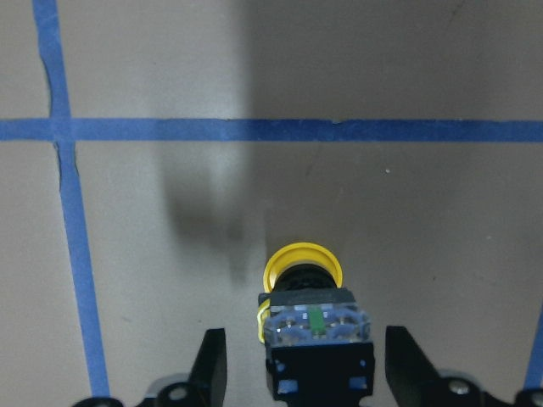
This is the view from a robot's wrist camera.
In this picture, how far from the camera is the spot at (38, 339)? (in centimetres) Number only.
Answer:
20.4
depth check: the spot at (112, 350) beyond the spot at (29, 49)? Answer yes or no.
Answer:
Yes
Tell me how far into the scene the spot at (527, 147) sits, measured from the camera. (in centimetres) Number only.
Answer:
18.3
Estimate, in the real 3D scene, the distance from the spot at (38, 339) to the spot at (112, 350). (in centimetres) Number only.
Answer:
3.8
Please tell me the depth of the spot at (65, 144) as seen from the camera. (in centimetres) Number only.
Answer:
17.6
Find out if the spot at (19, 54) is farther than 10 cm from the camera
Answer yes or no.
Answer:
Yes
